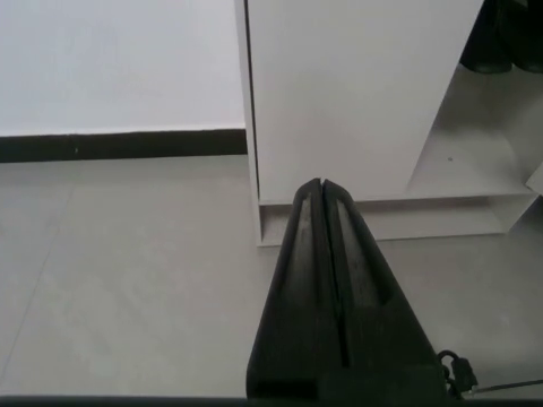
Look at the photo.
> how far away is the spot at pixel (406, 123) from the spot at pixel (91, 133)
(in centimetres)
Around 58.7 cm, point to point.
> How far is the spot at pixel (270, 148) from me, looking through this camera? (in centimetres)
It's 47.6 cm away.
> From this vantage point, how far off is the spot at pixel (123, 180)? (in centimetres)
Depth: 74.5 cm.
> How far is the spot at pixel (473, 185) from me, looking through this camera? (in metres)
Close to 0.576 m.
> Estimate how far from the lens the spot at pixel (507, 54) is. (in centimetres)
44.7 cm, roughly.
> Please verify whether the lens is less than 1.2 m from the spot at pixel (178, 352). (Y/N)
Y.
